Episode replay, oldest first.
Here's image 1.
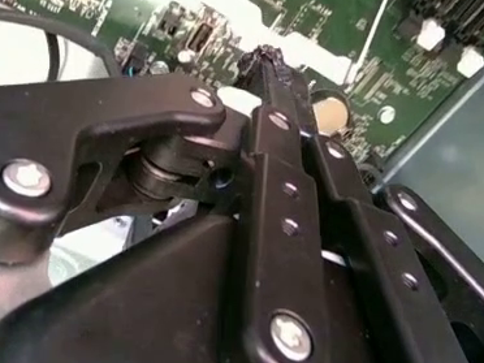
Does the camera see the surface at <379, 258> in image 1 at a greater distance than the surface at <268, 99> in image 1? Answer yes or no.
no

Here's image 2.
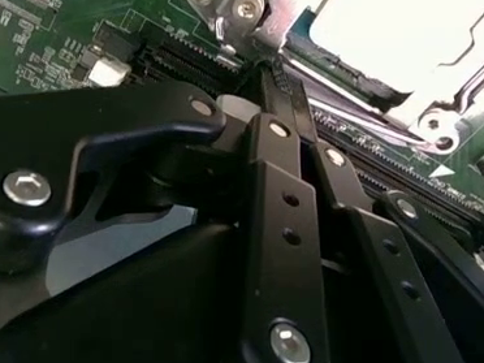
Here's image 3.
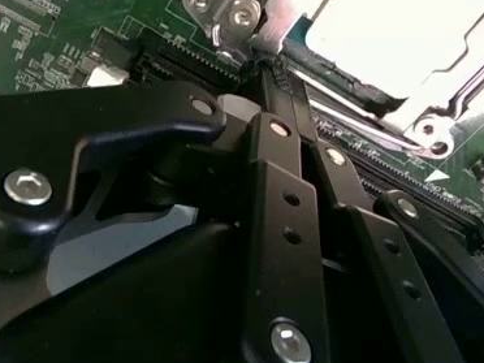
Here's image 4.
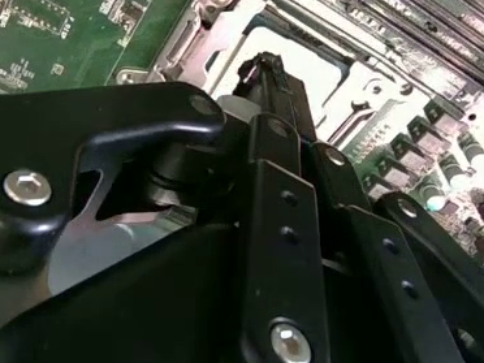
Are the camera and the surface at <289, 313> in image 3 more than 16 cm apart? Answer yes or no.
no

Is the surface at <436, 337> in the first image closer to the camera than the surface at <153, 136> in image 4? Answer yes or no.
yes

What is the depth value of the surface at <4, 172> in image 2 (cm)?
7.4 cm

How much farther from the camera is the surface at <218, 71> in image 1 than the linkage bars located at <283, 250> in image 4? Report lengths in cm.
13.5 cm

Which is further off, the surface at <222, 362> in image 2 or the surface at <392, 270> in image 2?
the surface at <392, 270> in image 2

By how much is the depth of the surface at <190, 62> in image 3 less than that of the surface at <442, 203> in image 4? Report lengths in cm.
7.3 cm

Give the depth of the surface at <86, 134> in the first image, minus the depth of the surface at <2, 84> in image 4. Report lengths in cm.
-11.7 cm

